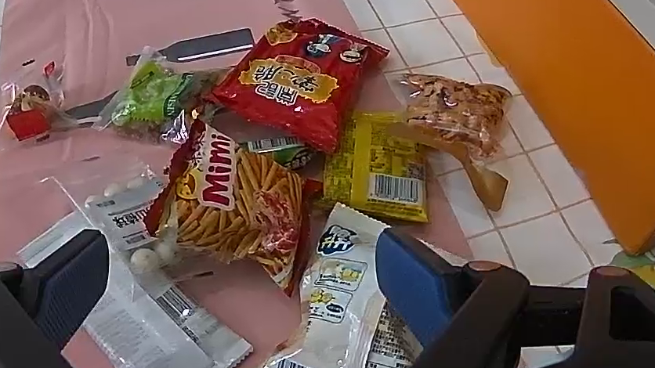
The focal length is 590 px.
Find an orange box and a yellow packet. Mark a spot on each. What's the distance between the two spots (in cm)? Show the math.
Orange box: at (552, 15), depth ≈ 34.1 cm
Yellow packet: at (385, 167), depth ≈ 34.8 cm
Difference in the image plane ≈ 15.1 cm
Depth difference = 34.8 − 34.1 = 0.7 cm
Straight-line distance = √(difference in the image plane² + depth difference²) = √(15.1² + 0.7²) = 15.1 cm
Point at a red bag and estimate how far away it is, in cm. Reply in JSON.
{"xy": [298, 78], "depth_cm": 38.2}
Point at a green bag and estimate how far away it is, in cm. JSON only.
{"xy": [153, 97], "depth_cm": 38.7}
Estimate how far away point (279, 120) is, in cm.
36.3
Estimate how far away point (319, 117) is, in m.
0.360
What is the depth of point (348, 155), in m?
0.357
